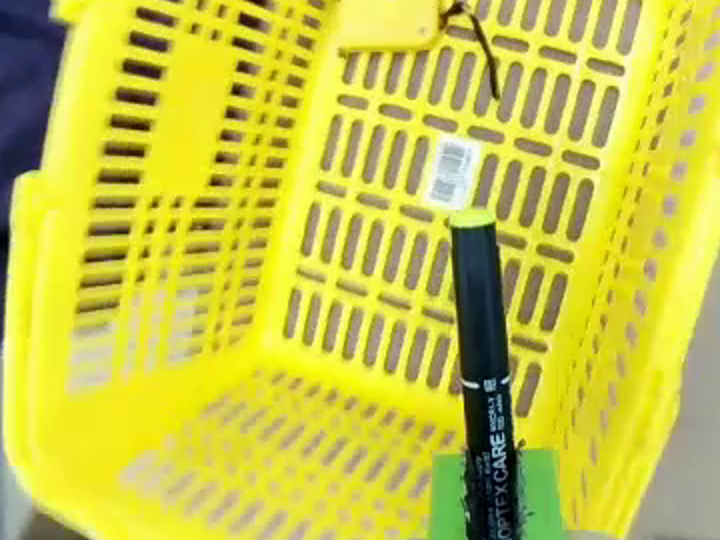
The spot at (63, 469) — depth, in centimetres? From the viewpoint of this photo, the spot at (63, 469) is 30.9 cm away.
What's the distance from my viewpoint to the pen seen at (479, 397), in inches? The range from the camera to the pen seen at (479, 397) is 5.1 in.
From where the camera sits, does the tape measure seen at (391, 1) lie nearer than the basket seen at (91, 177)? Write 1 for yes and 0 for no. 0
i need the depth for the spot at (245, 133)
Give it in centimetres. Relative to the camera, the spot at (245, 133) sits at a depth of 38.5 cm.
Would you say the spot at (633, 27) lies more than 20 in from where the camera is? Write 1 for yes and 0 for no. 0
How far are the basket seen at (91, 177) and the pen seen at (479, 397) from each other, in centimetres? The real-world distance between the basket seen at (91, 177) and the pen seen at (479, 397) is approximately 22.7 cm.
